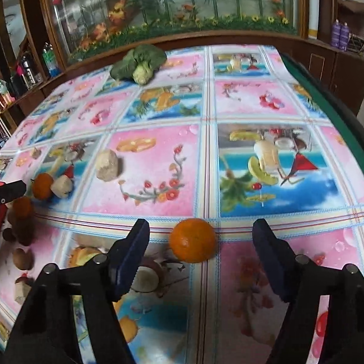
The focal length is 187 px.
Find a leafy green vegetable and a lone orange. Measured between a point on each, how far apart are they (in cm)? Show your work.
Leafy green vegetable: pixel (140, 61), depth ≈ 33.2 cm
Lone orange: pixel (193, 240), depth ≈ 11.2 cm
Offset in the image plane ≈ 31.1 cm
Depth offset = 33.2 - 11.2 = 22.0 cm
Distance = sqrt(offset in the image plane^2 + depth offset^2) = sqrt(31.1^2 + 22.0^2) = 38.1 cm
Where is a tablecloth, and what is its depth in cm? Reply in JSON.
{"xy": [262, 102], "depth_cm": 25.7}
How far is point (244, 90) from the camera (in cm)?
28.7
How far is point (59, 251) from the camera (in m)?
0.13
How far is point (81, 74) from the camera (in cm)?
106.2
